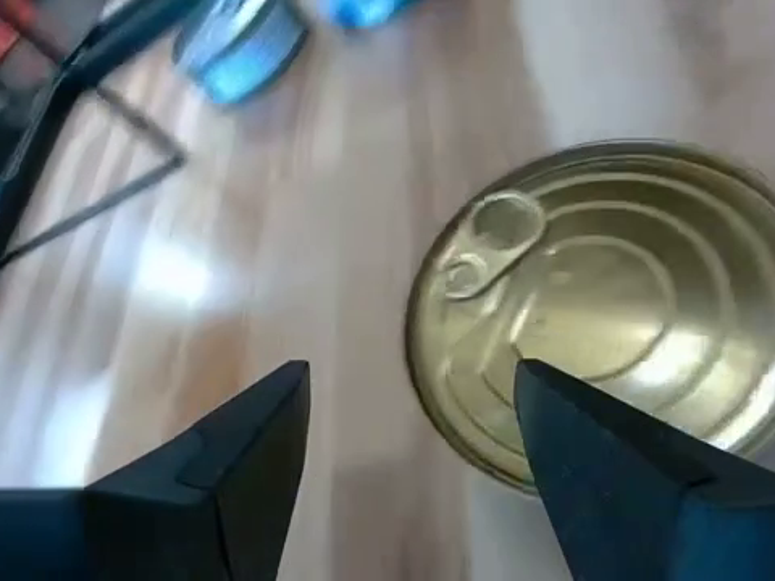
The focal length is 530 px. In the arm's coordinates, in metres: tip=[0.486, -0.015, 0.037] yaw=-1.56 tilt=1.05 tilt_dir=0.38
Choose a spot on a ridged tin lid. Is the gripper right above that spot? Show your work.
Ridged tin lid: at (619, 307)
Spot straight below the gripper: (450, 408)
Offset right in the image ≈ 0.040 m
Offset up in the image ≈ 0.018 m
Image right, in the arm's axes = (cos(yaw), sin(yaw)) = (cos(-1.56), sin(-1.56)) = (0.011, -1.000)
Image up, in the arm's axes = (-sin(yaw), cos(yaw)) = (1.000, 0.011)
Move = offset right × image right + offset up × image up = 0.040 × (0.011, -1.000) + 0.018 × (1.000, 0.011) = (0.018, -0.040) m
Goal = tip + move = (0.486, -0.015) + (0.018, -0.040) = (0.504, -0.055) m
Distance to move = √(0.018² + (-0.040)²) = 0.044 m
Lined up (within 0.02 m)? 0.044 ≥ 0.02, so no
